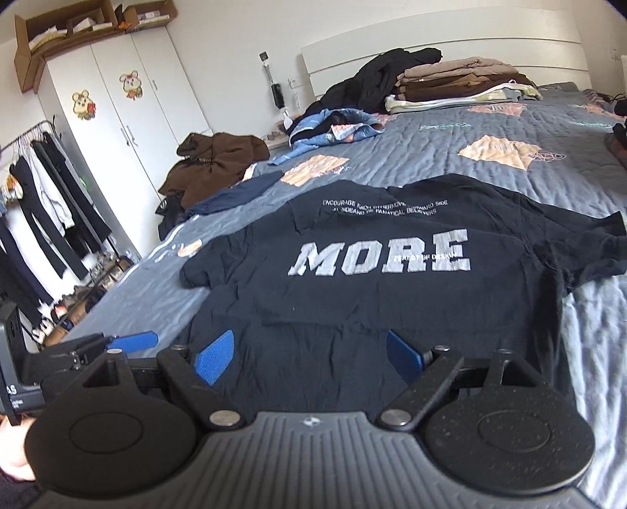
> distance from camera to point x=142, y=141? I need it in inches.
Roughly 71.2 in.
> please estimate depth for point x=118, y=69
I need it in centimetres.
Roughly 149.3 cm.
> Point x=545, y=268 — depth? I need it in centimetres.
Roughly 25.6 cm.
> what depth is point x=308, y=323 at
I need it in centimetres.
Roughly 33.7 cm.
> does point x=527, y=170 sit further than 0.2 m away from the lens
Yes.
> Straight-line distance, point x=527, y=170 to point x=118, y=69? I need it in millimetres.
Roughly 2522 mm.
